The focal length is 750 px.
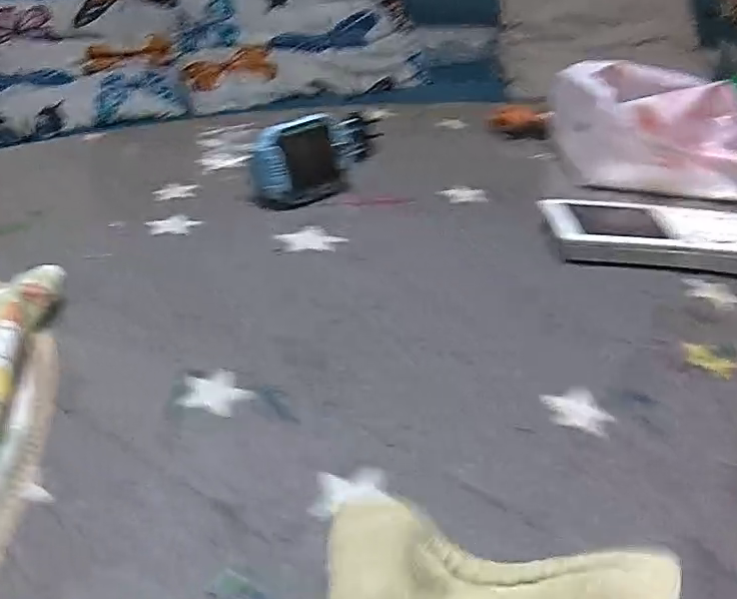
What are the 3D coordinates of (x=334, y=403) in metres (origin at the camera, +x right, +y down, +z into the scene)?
(-0.011, 0.035, 0.248)

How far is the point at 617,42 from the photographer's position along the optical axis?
6.098 ft

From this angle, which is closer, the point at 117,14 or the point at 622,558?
the point at 622,558

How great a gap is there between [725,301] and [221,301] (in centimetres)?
22.9

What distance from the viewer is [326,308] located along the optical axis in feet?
0.987

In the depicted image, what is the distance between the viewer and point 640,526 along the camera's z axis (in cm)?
20.4

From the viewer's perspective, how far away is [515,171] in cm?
43.8

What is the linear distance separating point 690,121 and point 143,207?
0.318m

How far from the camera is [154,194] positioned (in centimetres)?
40.4

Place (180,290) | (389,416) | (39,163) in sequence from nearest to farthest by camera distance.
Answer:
1. (389,416)
2. (180,290)
3. (39,163)

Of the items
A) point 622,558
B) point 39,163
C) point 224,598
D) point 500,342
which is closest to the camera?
point 622,558

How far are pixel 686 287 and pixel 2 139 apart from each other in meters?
1.559

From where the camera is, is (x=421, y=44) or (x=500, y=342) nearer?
(x=500, y=342)

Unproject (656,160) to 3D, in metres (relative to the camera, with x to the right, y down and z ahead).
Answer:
(0.173, -0.088, 0.420)

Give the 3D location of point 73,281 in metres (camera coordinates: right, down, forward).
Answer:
(-0.132, -0.011, 0.321)

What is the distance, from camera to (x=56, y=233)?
0.367 m

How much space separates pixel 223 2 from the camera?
1.711 meters

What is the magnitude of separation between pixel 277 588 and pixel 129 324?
14.7 cm

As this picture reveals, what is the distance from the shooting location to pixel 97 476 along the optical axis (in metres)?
0.215

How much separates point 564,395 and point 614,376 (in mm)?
26

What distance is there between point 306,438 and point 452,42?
73.28 inches

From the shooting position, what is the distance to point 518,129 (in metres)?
0.498

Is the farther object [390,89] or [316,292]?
[390,89]
